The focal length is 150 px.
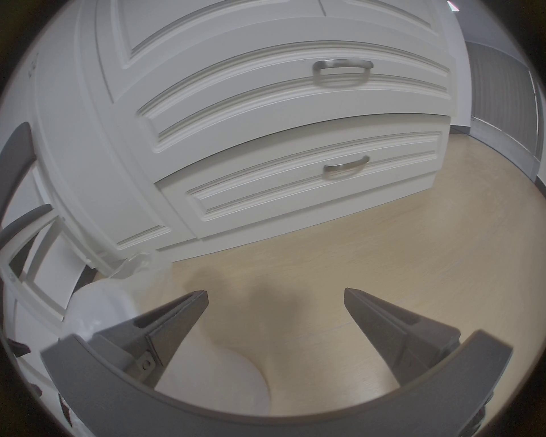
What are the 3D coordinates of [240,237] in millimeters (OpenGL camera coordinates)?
(-88, -51, -398)

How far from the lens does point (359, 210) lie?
388 mm

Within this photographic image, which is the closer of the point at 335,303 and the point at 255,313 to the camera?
the point at 335,303

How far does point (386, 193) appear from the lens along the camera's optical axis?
357mm

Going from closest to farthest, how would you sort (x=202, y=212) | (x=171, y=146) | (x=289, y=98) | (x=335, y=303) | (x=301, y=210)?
(x=289, y=98) → (x=171, y=146) → (x=335, y=303) → (x=202, y=212) → (x=301, y=210)

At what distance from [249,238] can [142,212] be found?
0.974 feet

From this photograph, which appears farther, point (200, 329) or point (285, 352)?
point (200, 329)

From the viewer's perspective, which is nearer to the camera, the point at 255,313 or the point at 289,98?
the point at 289,98

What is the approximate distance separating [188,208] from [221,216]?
79mm

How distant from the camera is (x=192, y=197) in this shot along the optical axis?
29.5cm

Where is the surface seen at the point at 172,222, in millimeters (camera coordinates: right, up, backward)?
(-254, -9, -329)

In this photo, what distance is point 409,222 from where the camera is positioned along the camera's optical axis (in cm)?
31.4

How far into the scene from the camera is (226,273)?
36.7 centimetres

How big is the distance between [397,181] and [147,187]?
631mm

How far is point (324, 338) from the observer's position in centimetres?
20.6

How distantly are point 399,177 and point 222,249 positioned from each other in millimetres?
545

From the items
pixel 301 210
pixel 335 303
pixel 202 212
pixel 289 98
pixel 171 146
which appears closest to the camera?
pixel 289 98

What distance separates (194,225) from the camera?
34.3 centimetres

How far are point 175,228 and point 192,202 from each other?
104mm

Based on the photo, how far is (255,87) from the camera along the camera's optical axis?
17.4 centimetres

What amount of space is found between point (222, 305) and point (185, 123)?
14.69 inches

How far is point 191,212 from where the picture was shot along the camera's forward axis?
318 millimetres

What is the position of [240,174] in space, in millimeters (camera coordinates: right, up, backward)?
(-65, 86, -280)
